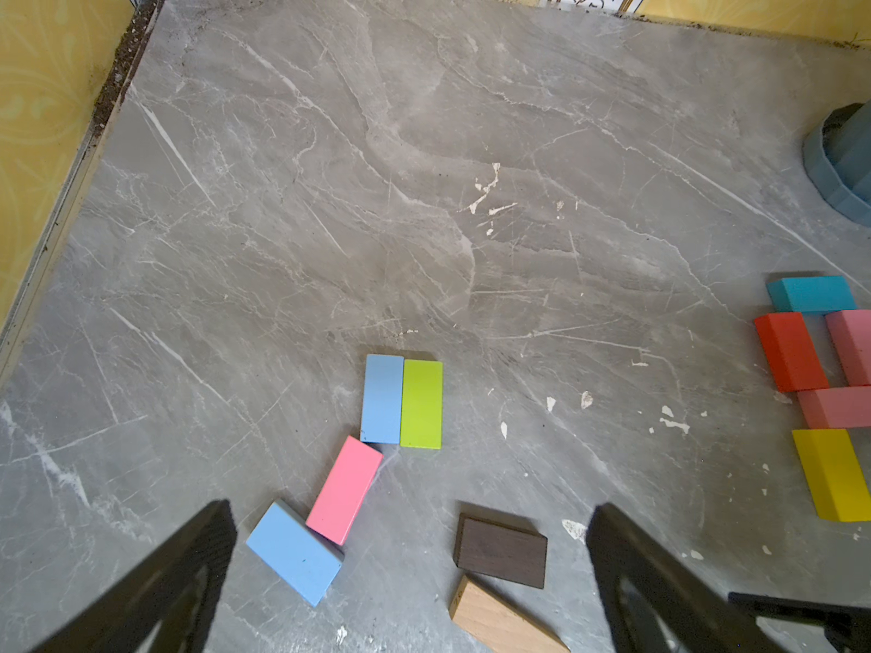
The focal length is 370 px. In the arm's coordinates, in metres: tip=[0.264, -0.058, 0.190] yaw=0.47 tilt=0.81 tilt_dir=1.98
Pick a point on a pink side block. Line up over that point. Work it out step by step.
Pink side block: pixel (352, 474)
Going straight down, the gripper lands at: (388, 477)
Offset right in the picture ~ -0.025 m
Offset up in the picture ~ 0.003 m
Picture right, in the arm's axes = (cos(yaw), sin(yaw)) = (cos(0.47), sin(0.47)) = (0.892, 0.453)
Picture up, in the arm's axes = (-sin(yaw), cos(yaw)) = (-0.453, 0.892)
Move = offset right * picture right + offset up * picture up = -0.025 * (0.892, 0.453) + 0.003 * (-0.453, 0.892) = (-0.024, -0.009) m
New position = tip + move = (0.264, -0.058) + (-0.024, -0.009) = (0.240, -0.067) m
Length of the move = sqrt((-0.024)**2 + (-0.009)**2) = 0.026 m
Lined up to begin with (within 0.02 m)? 0.026 >= 0.02, so no
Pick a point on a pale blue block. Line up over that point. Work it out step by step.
Pale blue block: pixel (298, 554)
Going straight down, the gripper lands at: (388, 477)
Offset right in the picture ~ -0.060 m
Offset up in the picture ~ -0.043 m
Picture right, in the arm's axes = (cos(yaw), sin(yaw)) = (cos(0.47), sin(0.47)) = (0.892, 0.453)
Picture up, in the arm's axes = (-sin(yaw), cos(yaw)) = (-0.453, 0.892)
Move = offset right * picture right + offset up * picture up = -0.060 * (0.892, 0.453) + (-0.043) * (-0.453, 0.892) = (-0.034, -0.066) m
New position = tip + move = (0.264, -0.058) + (-0.034, -0.066) = (0.230, -0.124) m
Length of the move = sqrt((-0.034)**2 + (-0.066)**2) = 0.074 m
Lined up to begin with (within 0.02 m)? 0.074 >= 0.02, so no
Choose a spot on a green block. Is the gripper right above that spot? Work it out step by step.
Green block: pixel (424, 373)
Going straight down, the gripper lands at: (388, 477)
Offset right in the picture ~ 0.026 m
Offset up in the picture ~ 0.070 m
Picture right, in the arm's axes = (cos(yaw), sin(yaw)) = (cos(0.47), sin(0.47)) = (0.892, 0.453)
Picture up, in the arm's axes = (-sin(yaw), cos(yaw)) = (-0.453, 0.892)
Move = offset right * picture right + offset up * picture up = 0.026 * (0.892, 0.453) + 0.070 * (-0.453, 0.892) = (-0.009, 0.074) m
New position = tip + move = (0.264, -0.058) + (-0.009, 0.074) = (0.255, 0.016) m
Length of the move = sqrt((-0.009)**2 + 0.074**2) = 0.075 m
Lined up (within 0.02 m)? 0.075 >= 0.02, so no
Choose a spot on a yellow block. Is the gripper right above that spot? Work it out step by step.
Yellow block: pixel (827, 459)
Going straight down, the gripper lands at: (388, 477)
Offset right in the picture ~ 0.330 m
Offset up in the picture ~ 0.010 m
Picture right, in the arm's axes = (cos(yaw), sin(yaw)) = (cos(0.47), sin(0.47)) = (0.892, 0.453)
Picture up, in the arm's axes = (-sin(yaw), cos(yaw)) = (-0.453, 0.892)
Move = offset right * picture right + offset up * picture up = 0.330 * (0.892, 0.453) + 0.010 * (-0.453, 0.892) = (0.290, 0.158) m
New position = tip + move = (0.264, -0.058) + (0.290, 0.158) = (0.554, 0.100) m
Length of the move = sqrt(0.290**2 + 0.158**2) = 0.330 m
Lined up (within 0.02 m)? 0.330 >= 0.02, so no
